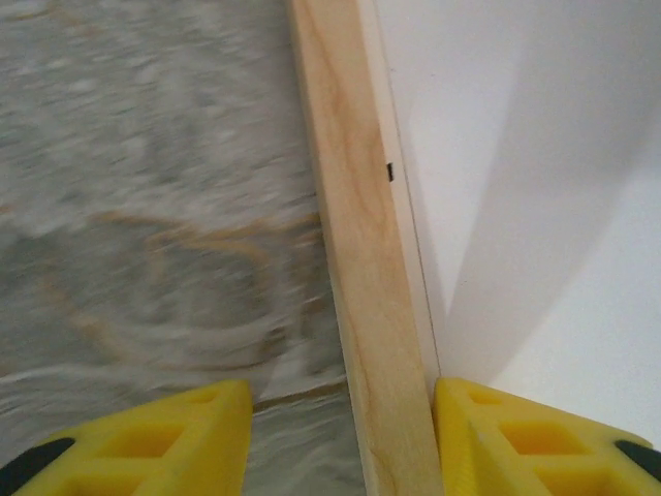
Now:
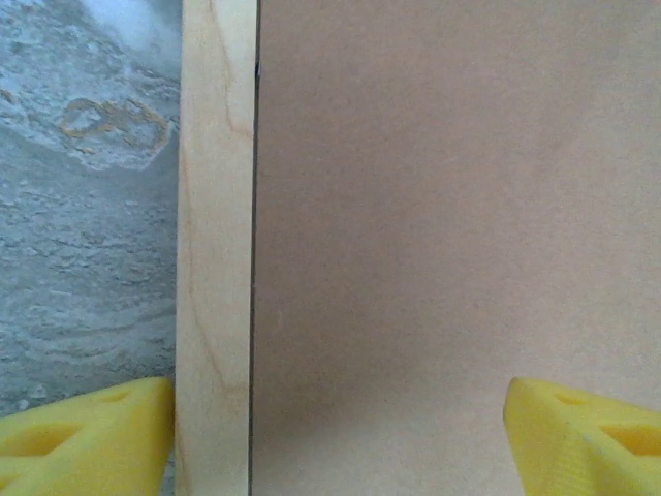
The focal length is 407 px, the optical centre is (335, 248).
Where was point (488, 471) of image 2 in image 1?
[429, 138]
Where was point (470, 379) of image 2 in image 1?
[387, 30]
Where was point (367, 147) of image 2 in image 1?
out of view
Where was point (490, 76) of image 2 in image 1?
out of view
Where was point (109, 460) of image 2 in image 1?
on the gripper
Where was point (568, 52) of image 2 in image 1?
out of view
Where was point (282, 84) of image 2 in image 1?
out of view
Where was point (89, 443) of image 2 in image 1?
on the gripper
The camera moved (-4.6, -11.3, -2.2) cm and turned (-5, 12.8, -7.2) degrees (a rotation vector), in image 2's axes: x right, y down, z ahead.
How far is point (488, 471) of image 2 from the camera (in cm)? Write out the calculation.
Same point in image 1: (429, 138)
Lens distortion: small
With the camera's turn undone = (429, 138) rotated by (5, -12.8, 7.2) degrees = (353, 110)
Shift in y = 110 - 471 = -361 px
Pixels from centre = 110 - 248 = -138 px
Depth = (focal length * move down - pixels from centre * move ahead) / shift = (407 * (-11.3) - (-138) * (-2.2)) / (-361) = (-4599.1 - 303.6) / (-361) = -4902.7 / (-361) = 13.6 cm
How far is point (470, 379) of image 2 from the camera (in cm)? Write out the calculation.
Same point in image 1: (387, 30)
Lens distortion: small
With the camera's turn undone = (387, 30) rotated by (5, -12.8, 7.2) degrees = (327, -12)
Shift in y = -12 - 379 = -391 px
Pixels from centre = -12 - 248 = -260 px
Depth = (focal length * move down - pixels from centre * move ahead) / shift = (407 * (-11.3) - (-260) * (-2.2)) / (-391) = (-4599.1 - 572) / (-391) = -5171.1 / (-391) = 13.2 cm
